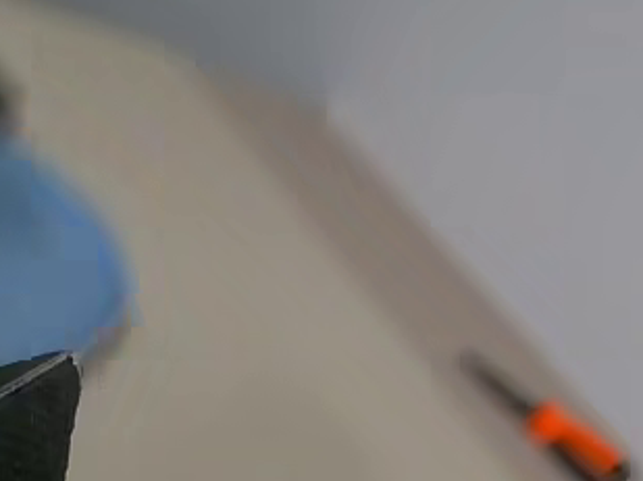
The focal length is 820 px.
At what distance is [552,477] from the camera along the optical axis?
555mm

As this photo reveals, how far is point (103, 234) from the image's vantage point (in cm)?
46.5

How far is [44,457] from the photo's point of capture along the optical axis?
0.087 m

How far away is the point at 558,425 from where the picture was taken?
0.590 metres

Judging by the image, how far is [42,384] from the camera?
3.47 inches

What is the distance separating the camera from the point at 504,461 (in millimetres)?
536

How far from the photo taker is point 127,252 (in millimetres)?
474

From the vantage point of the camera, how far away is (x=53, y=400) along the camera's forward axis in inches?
3.59
